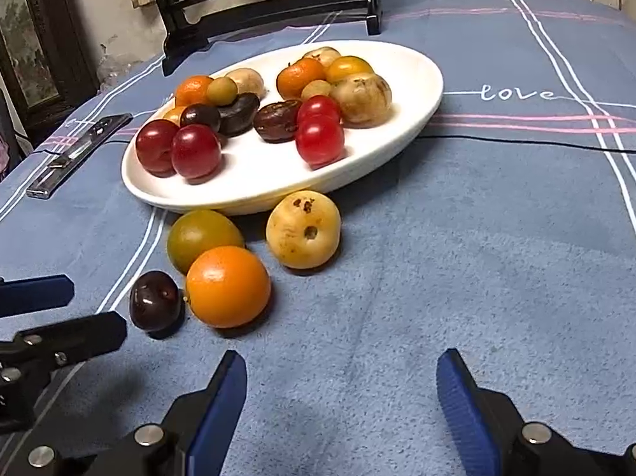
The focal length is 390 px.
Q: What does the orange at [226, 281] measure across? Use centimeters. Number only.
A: 3.8
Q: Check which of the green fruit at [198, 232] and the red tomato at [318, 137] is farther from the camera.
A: red tomato
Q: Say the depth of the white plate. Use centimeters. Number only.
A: 25.9
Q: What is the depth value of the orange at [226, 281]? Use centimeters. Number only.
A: 16.1
